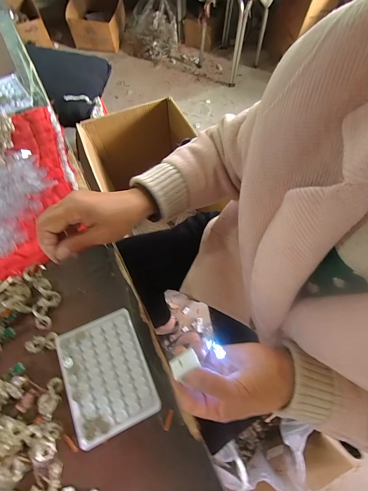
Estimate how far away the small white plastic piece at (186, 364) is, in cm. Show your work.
Endpoints: (171, 372), (197, 355)
Actual size ≈ 3.0 cm
Size in the image = sqrt((197 - 171)^2 + (372 - 355)^2) = 31 px
Focal length ≈ 240 px
Depth = focal length * actual size / size in the image = 240 * 3.0 / 31 = 23.2 cm
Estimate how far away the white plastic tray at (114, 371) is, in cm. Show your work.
Endpoints: (83, 324), (122, 432)
Actual size ≈ 14.4 cm
Size in the image = sqrt((122 - 83)^2 + (432 - 324)^2) = 115 px
Depth = focal length * actual size / size in the image = 240 * 14.4 / 115 = 30.1 cm
